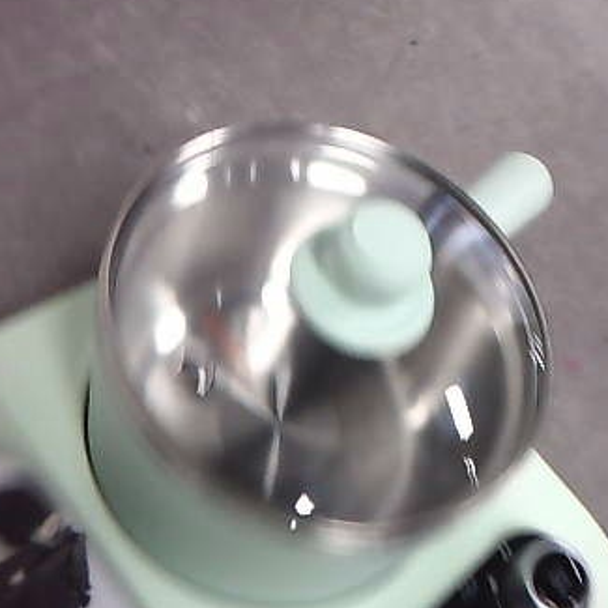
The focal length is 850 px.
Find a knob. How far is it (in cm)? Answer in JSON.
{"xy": [545, 593], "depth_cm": 34.9}
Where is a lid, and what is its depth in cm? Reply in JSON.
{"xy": [320, 318], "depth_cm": 26.6}
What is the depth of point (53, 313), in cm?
34.6
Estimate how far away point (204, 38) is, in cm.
52.8
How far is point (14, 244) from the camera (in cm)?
41.7
